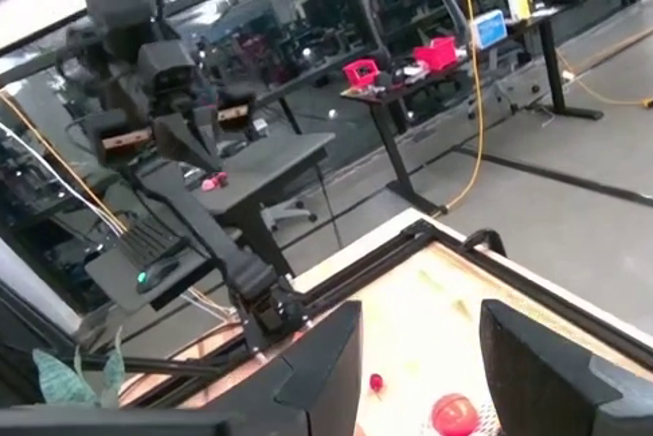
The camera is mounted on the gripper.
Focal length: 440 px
In end-effector coordinates, the vertical delta from the gripper's pointing axis to the red ball at (453, 412) is 0.310 m down.
The range from the camera to the red ball at (453, 412) is 0.512 m.
Measured left/right from the fingertips, the red ball at (453, 412) sits 0.067 m to the right.
